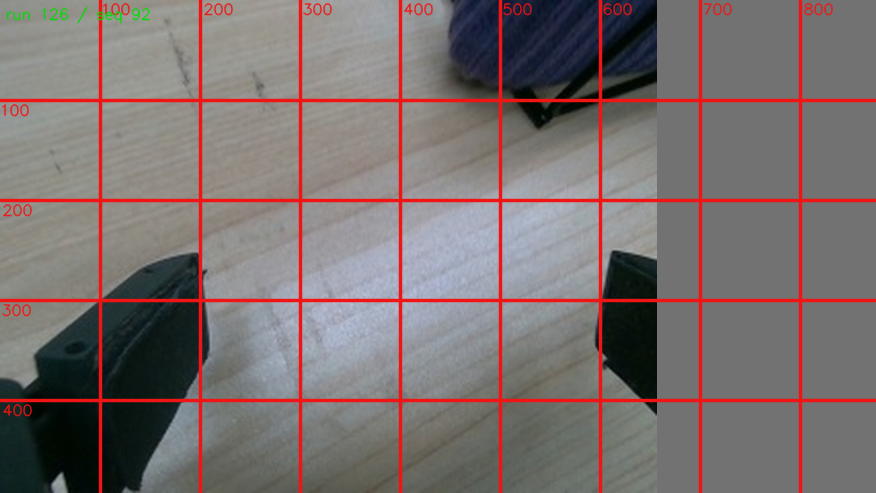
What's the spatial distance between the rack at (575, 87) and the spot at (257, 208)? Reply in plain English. I'd say 103 millimetres.
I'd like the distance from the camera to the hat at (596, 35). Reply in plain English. The camera is 111 millimetres from the hat at (596, 35).
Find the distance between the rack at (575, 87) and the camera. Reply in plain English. About 130 millimetres from the camera.
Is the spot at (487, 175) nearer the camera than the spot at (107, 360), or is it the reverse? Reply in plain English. The nearer one is the spot at (107, 360).
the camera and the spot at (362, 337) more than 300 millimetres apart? No.
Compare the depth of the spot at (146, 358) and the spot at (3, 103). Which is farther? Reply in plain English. The spot at (3, 103) is the farther one.
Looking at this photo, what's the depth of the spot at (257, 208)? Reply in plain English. Approximately 132 millimetres.
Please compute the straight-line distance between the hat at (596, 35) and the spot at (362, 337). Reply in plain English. ~100 millimetres
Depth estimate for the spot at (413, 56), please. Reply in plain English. Roughly 151 millimetres.
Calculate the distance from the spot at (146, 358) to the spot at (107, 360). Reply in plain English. It's about 9 millimetres.
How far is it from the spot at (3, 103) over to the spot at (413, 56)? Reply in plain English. Close to 133 millimetres.
